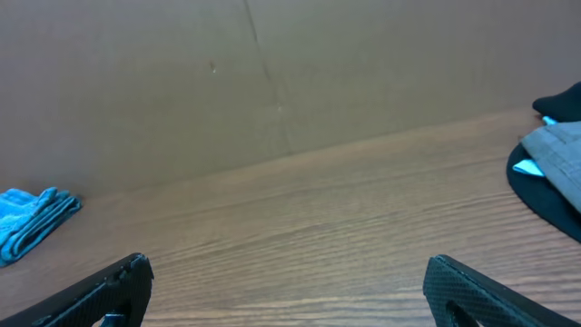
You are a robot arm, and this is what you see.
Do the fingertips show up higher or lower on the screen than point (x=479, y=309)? The fingertips are higher in the shot.
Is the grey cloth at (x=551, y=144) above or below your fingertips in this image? The grey cloth at (x=551, y=144) appears above the fingertips in the image.
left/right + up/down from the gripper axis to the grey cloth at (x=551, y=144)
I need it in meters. Go 0.321 meters right and 0.058 meters down.
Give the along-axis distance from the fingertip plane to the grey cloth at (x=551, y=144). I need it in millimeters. Around 264 millimeters forward.
